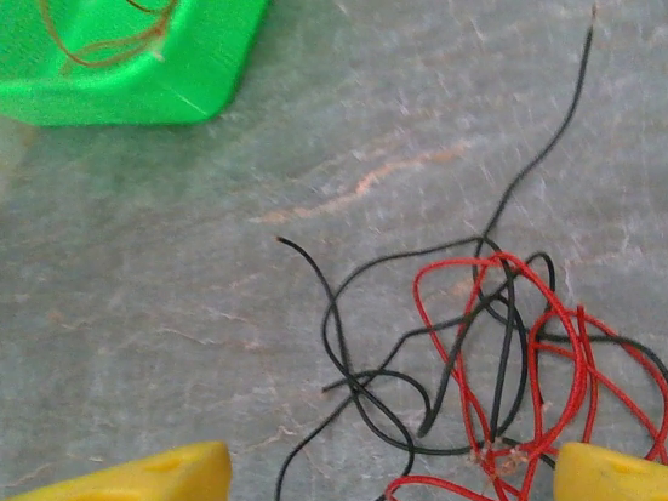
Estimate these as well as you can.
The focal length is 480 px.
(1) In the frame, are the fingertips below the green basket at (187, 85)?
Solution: yes
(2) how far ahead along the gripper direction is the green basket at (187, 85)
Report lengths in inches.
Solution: about 13.5 inches
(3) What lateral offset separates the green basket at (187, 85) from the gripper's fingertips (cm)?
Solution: 16.6 centimeters left
